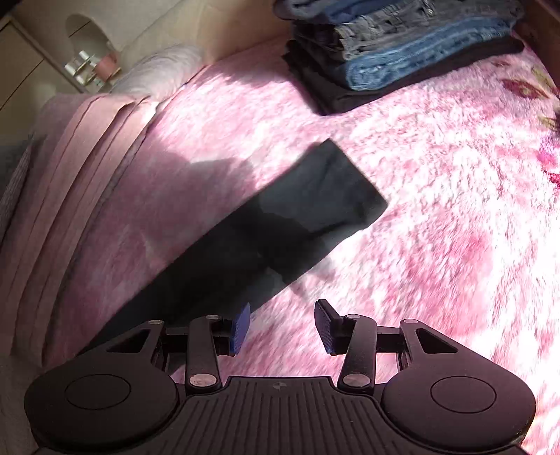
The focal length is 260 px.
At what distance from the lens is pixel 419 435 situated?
0.109 feet

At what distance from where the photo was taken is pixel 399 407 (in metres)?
0.04

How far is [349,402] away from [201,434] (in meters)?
0.03

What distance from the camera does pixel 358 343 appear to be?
7.3cm

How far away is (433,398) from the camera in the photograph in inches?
1.68

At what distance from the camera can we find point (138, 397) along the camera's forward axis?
0.04 m

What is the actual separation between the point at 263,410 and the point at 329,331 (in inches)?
2.13

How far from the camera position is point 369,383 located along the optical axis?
53 mm

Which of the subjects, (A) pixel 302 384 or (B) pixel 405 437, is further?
(A) pixel 302 384

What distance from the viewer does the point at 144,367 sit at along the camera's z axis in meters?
0.06

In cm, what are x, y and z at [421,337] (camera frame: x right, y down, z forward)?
(5.2, 3.4, 7.6)

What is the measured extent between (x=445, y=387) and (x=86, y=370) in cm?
9.2

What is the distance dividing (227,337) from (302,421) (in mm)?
51

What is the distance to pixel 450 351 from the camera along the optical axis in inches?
2.48

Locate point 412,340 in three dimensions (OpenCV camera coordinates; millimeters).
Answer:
(44, 32, 71)

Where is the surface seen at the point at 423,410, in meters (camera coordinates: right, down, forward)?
(0.032, 0.037, 0.040)

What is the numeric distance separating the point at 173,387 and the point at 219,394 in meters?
0.01

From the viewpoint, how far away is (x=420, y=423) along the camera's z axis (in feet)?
0.12
